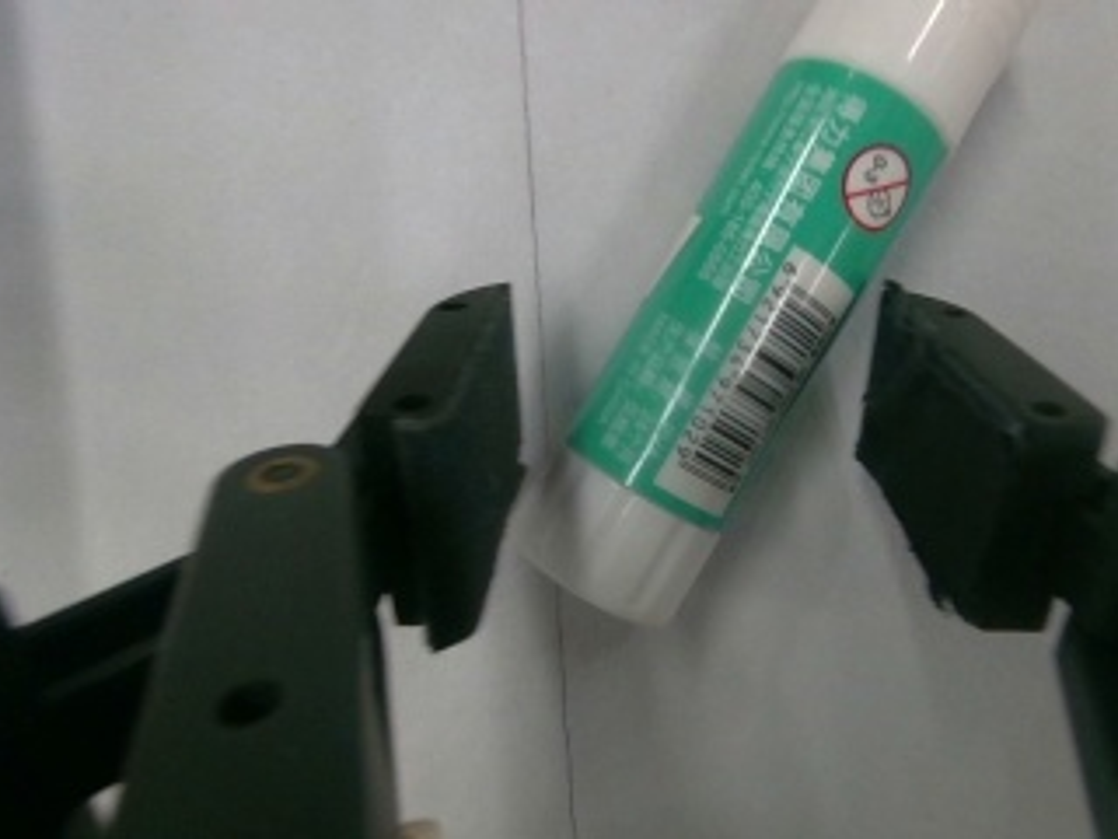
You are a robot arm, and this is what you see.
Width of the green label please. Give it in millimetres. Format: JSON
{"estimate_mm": 22}
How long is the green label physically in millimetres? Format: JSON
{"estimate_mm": 55}
